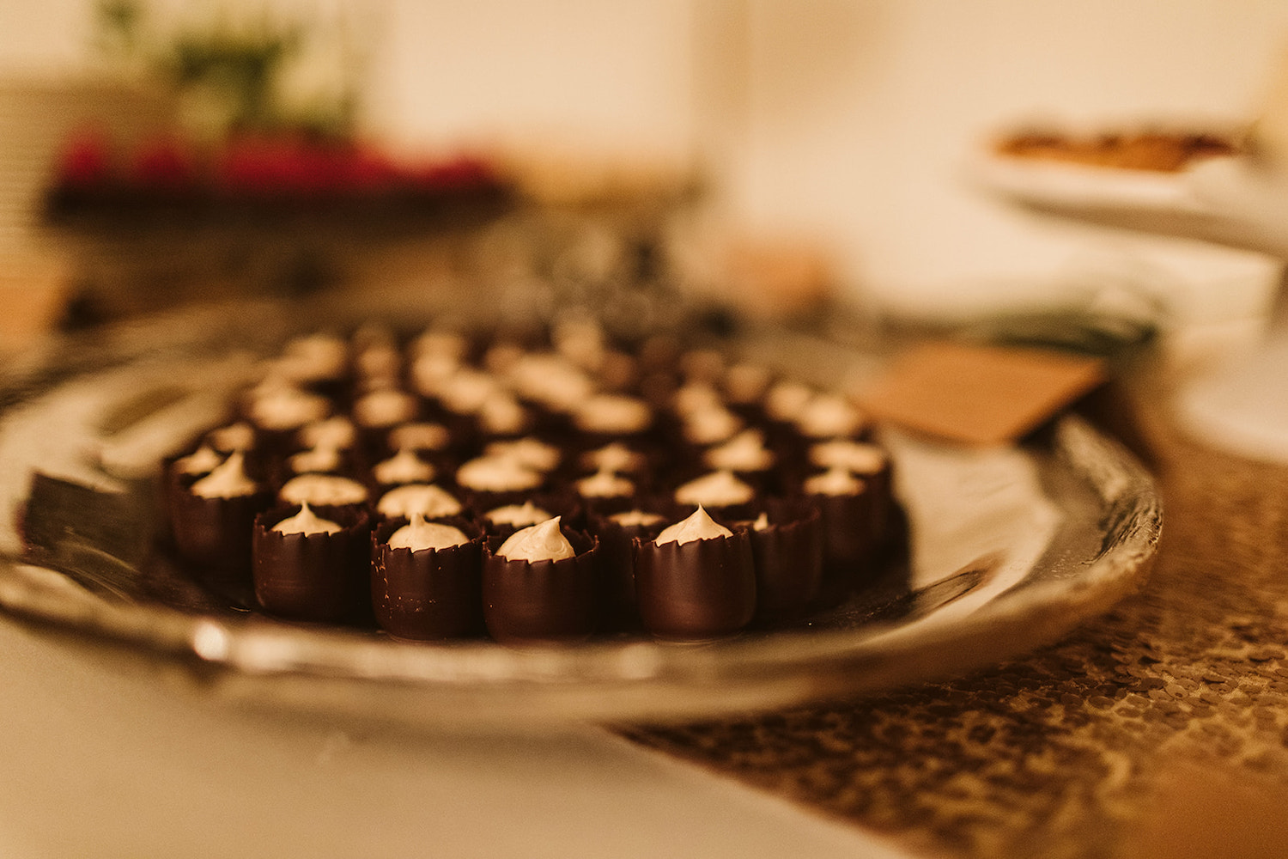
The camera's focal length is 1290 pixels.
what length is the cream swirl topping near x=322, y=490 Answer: About 23 mm.
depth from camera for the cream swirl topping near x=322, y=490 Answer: About 343 mm.
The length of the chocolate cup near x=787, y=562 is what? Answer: About 30 mm.
